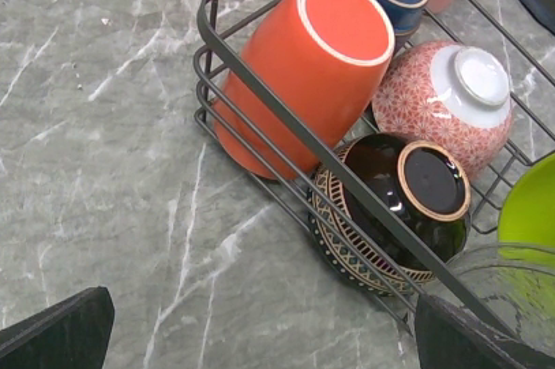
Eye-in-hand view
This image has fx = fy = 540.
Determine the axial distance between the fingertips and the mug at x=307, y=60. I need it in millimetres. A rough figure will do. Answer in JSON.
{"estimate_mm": 157}

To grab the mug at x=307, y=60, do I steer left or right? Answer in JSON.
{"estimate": "right"}

